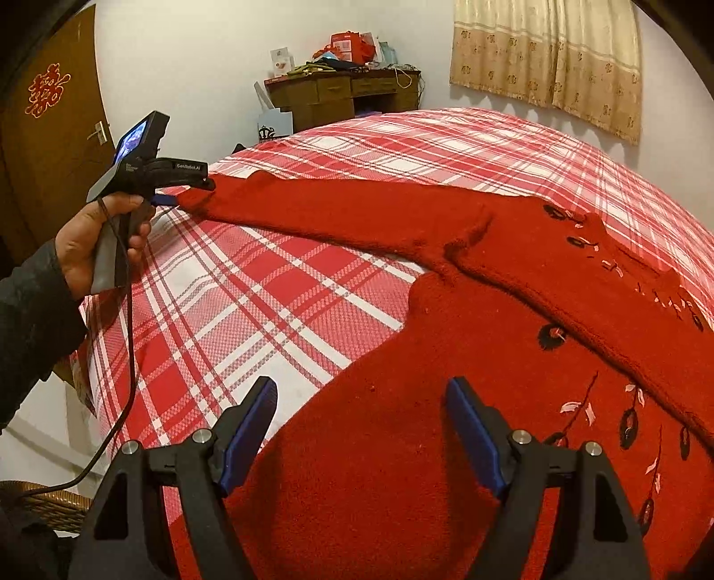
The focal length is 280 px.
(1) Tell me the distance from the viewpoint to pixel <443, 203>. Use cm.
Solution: Maybe 25.2 centimeters.
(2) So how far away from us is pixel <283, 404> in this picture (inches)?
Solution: About 5.8 inches.
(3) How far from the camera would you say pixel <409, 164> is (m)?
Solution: It's about 0.342 meters away.
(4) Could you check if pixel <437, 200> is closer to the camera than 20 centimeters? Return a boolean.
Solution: false
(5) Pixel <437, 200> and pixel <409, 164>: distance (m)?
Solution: About 0.123 meters.
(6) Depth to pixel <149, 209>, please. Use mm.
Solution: Depth: 239 millimeters.
